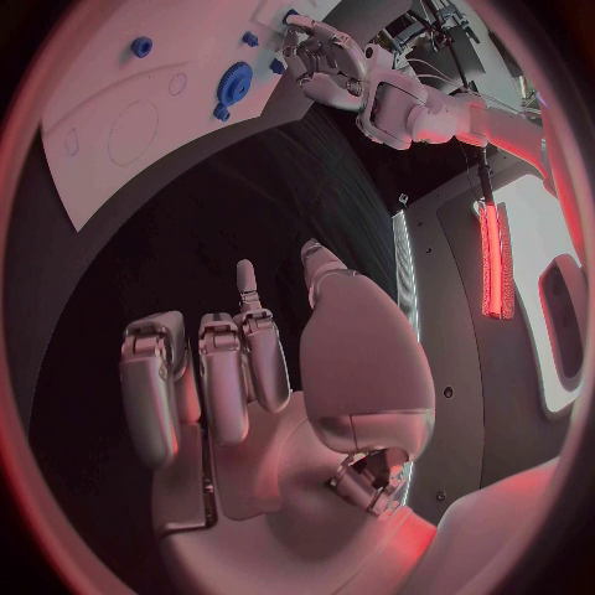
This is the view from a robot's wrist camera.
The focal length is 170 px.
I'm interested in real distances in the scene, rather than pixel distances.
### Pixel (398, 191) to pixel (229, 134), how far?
3183 millimetres

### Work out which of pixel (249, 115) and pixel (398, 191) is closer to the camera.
pixel (249, 115)

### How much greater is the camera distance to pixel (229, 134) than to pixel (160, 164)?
117 millimetres

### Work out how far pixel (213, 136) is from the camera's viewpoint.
254 millimetres

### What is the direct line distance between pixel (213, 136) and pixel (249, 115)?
94 millimetres

